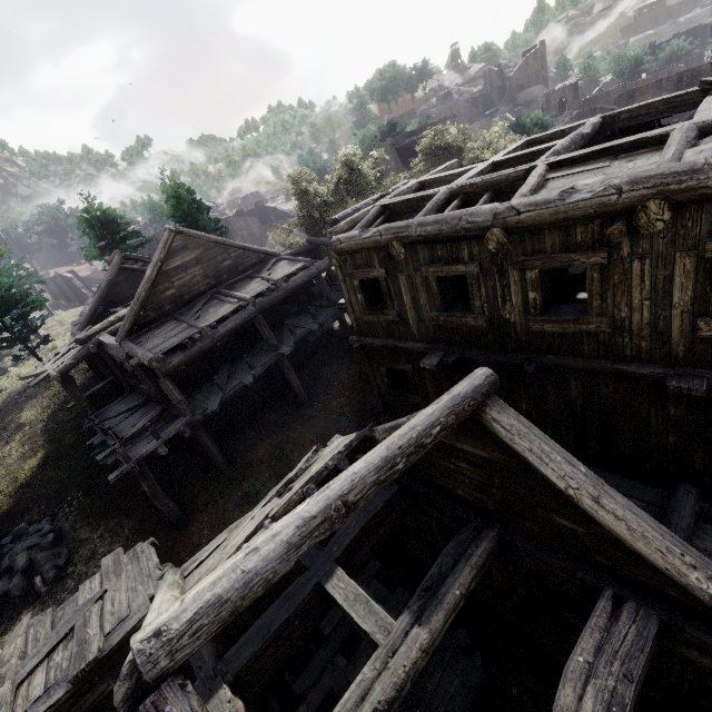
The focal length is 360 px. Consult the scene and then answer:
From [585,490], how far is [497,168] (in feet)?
28.1

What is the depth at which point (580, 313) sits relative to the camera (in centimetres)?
616

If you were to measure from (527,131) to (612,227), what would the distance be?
32500mm

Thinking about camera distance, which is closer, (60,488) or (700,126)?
(700,126)

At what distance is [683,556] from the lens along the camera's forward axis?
409 centimetres

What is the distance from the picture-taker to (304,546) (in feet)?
11.8

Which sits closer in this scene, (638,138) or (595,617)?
(595,617)

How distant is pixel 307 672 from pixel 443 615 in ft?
21.0

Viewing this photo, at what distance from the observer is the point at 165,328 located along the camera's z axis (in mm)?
14633

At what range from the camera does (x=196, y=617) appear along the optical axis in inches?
121

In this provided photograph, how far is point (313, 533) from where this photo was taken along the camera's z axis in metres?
3.65

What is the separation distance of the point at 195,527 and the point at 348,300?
1060 centimetres

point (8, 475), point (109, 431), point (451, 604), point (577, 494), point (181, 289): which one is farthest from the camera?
point (8, 475)

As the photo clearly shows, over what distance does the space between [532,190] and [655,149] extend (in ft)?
6.03

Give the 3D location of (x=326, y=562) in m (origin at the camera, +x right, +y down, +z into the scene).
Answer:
(-0.54, 3.80, 6.56)

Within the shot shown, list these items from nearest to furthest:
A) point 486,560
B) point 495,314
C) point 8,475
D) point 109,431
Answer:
point 486,560 → point 495,314 → point 109,431 → point 8,475

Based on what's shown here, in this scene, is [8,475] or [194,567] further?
[8,475]

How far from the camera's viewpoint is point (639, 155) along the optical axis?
597 centimetres

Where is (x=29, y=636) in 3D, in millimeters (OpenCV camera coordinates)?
(-7062, 6075, 7699)

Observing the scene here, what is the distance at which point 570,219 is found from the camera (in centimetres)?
538

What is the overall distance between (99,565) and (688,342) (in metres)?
18.3

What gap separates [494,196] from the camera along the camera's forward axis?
311 inches

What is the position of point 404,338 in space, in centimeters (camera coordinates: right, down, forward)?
(127, -45, 938)
